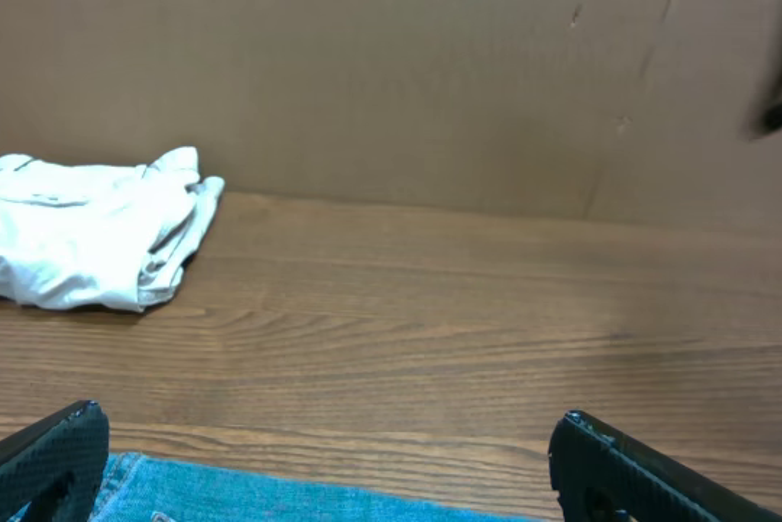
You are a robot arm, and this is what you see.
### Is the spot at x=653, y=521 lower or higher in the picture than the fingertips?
Lower.

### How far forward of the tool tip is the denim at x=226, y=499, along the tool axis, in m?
0.095 metres.

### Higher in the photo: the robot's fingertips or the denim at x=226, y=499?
The robot's fingertips.

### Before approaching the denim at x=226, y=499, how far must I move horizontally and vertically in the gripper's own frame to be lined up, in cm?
Left: 5.5 centimetres, then down: 14.6 centimetres.

